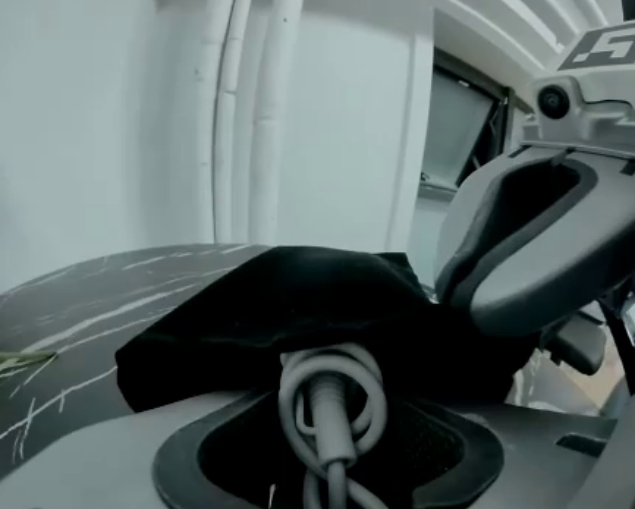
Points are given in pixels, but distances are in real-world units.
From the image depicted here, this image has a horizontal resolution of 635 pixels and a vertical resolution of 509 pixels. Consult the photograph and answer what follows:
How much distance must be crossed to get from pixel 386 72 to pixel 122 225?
1.088 m

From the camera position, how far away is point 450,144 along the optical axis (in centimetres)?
130.4

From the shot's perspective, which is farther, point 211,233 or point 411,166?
point 411,166

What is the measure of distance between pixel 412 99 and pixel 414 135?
0.502ft

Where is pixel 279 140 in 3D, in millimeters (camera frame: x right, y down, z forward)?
(-105, -317, 580)

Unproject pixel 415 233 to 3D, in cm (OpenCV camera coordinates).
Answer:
(62.0, -13.6, 133.7)

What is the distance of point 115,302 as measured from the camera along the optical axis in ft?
0.695

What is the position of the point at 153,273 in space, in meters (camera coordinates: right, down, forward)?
(-0.251, 0.025, 0.295)

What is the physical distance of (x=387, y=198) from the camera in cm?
91.9

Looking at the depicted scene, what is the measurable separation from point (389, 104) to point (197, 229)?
83.5 cm

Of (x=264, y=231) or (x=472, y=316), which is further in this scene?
(x=264, y=231)

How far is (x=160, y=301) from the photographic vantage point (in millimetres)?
229

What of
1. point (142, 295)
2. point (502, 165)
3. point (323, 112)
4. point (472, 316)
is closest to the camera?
point (472, 316)

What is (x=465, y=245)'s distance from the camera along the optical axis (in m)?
0.068

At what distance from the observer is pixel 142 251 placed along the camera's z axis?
0.377m

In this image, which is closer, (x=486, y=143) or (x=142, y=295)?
(x=142, y=295)

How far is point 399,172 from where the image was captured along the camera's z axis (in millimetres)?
891

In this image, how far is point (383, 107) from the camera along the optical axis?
778mm

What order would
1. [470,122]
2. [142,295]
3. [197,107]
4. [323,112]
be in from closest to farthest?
[142,295]
[197,107]
[323,112]
[470,122]

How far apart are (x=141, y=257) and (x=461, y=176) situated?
1.787 meters

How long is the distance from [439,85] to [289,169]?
1154mm

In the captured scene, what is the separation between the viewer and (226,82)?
492mm

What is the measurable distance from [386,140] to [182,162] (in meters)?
0.736
